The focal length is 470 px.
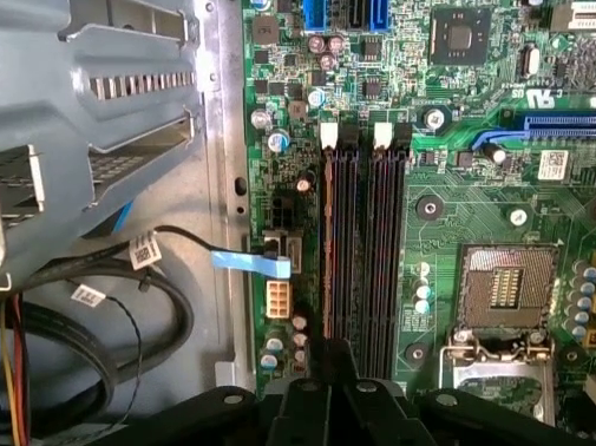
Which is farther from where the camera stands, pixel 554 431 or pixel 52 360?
pixel 52 360

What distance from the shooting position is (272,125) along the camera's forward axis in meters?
0.200

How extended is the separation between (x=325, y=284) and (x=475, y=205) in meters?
0.076

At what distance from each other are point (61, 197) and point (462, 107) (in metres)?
0.161

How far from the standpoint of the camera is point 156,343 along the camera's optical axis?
253 mm

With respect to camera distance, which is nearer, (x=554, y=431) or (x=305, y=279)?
(x=554, y=431)

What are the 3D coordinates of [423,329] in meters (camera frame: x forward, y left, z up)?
(0.230, -0.061, -0.052)

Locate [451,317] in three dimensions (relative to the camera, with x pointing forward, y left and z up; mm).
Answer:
(227, -74, -46)

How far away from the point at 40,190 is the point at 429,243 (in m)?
0.171

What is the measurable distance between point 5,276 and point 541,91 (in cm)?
19.9

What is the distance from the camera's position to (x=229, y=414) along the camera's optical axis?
3.91 inches

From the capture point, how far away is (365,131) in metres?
0.198

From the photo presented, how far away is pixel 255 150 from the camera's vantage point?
0.669 feet

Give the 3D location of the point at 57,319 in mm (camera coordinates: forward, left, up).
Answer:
(213, 111, -44)

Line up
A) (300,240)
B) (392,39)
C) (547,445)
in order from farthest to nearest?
(300,240) > (392,39) > (547,445)

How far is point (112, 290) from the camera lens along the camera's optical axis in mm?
241

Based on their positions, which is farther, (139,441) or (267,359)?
(267,359)

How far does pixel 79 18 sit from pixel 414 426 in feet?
0.365

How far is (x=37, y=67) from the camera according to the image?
8.3 cm

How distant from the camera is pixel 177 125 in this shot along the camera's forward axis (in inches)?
6.87

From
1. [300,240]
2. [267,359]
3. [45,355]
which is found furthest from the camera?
[45,355]

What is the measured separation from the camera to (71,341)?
0.212 m
